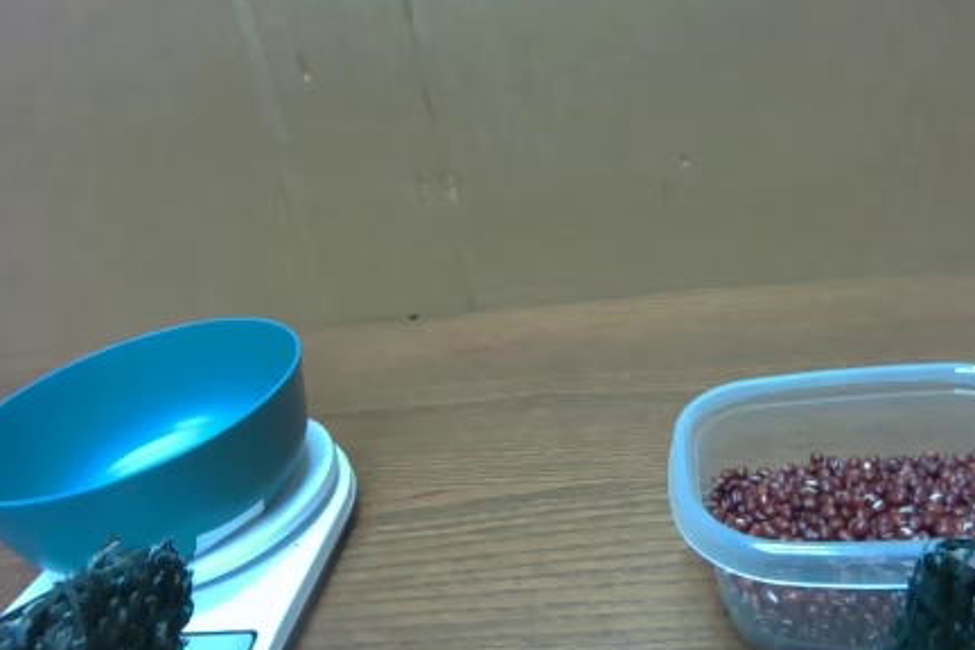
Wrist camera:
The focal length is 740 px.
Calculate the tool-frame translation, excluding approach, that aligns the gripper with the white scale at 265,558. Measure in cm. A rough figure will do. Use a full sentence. Aligning the claw with the white scale at 265,558 in the tool frame takes 14 cm to the left and 18 cm down.
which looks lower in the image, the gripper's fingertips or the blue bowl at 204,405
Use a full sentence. In the image, the gripper's fingertips appear lower than the blue bowl at 204,405.
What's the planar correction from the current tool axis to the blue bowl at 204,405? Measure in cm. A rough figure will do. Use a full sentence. In the gripper's own frame, pointing the fingers straight at the blue bowl at 204,405 calls for a shift of 21 cm to the left and 16 cm down.
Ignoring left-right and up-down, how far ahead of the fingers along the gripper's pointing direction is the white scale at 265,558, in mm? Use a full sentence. The remaining forward travel before the fingers are even with the white scale at 265,558 is 203 mm.
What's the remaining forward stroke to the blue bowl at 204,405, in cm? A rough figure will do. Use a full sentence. Projected onto the approach axis, the distance from the fingertips to the blue bowl at 204,405 comes to 31 cm.
